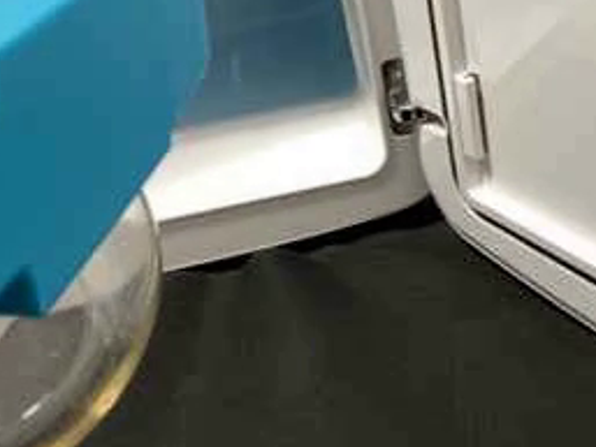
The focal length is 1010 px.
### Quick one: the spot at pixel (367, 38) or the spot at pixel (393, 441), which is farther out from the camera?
I think the spot at pixel (367, 38).

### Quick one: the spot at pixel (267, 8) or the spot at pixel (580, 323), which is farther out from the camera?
I think the spot at pixel (267, 8).

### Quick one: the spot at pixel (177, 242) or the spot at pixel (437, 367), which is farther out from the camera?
I think the spot at pixel (177, 242).

